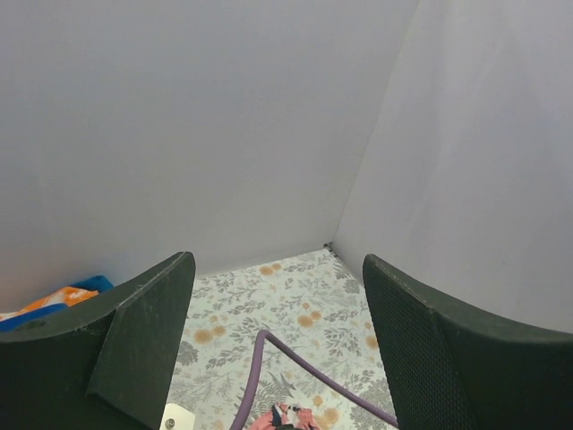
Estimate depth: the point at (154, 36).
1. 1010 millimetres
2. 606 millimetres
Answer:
2.
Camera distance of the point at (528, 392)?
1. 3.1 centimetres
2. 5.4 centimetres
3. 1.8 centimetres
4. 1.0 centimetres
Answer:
2.
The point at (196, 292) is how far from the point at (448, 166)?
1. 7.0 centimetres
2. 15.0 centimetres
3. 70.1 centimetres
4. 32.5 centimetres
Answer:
3.
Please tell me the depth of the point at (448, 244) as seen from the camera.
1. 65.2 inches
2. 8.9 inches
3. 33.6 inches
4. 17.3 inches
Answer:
3.
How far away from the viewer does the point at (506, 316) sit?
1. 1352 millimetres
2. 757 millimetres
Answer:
2.
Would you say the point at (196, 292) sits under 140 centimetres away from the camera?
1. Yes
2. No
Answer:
1.
